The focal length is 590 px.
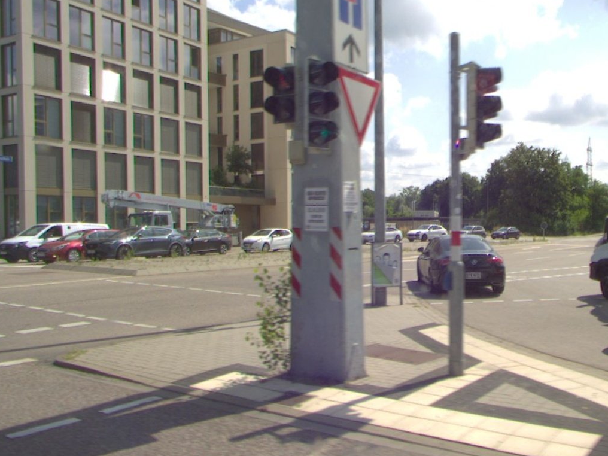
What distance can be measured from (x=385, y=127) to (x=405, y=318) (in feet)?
13.4

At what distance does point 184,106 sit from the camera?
187 feet

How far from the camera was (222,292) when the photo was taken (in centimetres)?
1470

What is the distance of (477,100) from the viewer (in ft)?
18.5

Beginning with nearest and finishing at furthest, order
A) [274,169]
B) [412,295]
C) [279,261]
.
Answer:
1. [412,295]
2. [279,261]
3. [274,169]

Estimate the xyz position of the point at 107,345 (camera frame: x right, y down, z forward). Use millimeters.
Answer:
(-2506, 1478, 8215)

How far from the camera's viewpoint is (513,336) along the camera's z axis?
26.6ft

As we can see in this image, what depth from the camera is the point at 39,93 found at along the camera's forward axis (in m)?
46.8

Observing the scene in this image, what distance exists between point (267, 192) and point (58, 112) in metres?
26.7

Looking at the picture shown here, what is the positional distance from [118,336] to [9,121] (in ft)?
144

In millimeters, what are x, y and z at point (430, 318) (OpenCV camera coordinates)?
(2226, 1529, 10066)

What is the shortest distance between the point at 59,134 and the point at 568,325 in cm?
4612

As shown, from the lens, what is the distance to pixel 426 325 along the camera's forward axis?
30.7 ft

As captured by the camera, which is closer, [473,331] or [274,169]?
[473,331]

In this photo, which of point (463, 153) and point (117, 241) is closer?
point (463, 153)

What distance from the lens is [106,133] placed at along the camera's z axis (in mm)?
50891

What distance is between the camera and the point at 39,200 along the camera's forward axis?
47.4 meters

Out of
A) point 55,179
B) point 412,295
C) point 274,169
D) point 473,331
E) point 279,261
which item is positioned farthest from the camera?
point 274,169

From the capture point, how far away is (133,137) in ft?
173

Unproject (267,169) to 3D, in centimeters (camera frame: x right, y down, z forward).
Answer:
(-398, -659, 7052)

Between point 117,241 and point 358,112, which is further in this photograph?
point 117,241

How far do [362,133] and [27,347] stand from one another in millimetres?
5523

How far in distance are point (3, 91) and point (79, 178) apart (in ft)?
25.1
